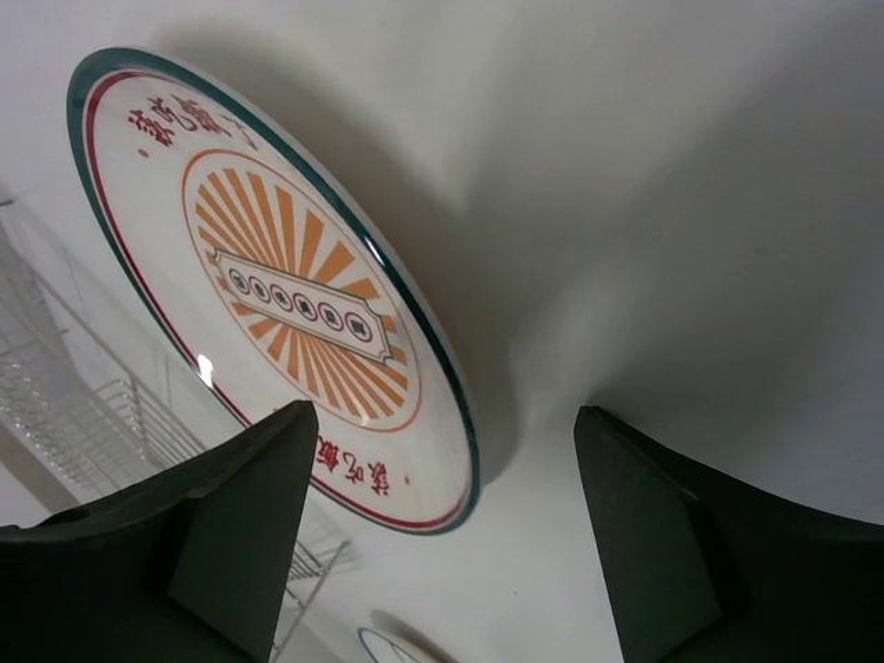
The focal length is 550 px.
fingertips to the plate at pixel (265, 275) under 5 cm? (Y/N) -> N.
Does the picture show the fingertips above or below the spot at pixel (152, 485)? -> Above.
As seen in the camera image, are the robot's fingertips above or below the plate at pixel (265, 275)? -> Below.
